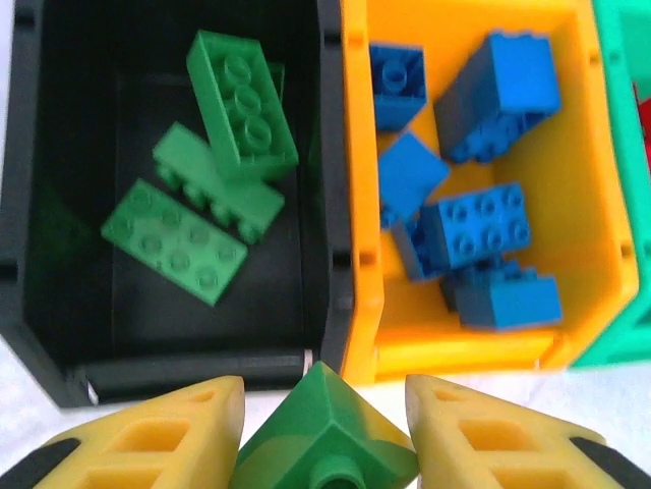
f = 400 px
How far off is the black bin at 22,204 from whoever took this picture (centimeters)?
13.4 cm
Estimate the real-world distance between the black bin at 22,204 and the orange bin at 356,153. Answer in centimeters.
11.8 cm
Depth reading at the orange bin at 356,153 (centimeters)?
15.3 cm
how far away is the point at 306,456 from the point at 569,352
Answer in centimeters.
17.8 cm
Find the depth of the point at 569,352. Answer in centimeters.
19.5 cm
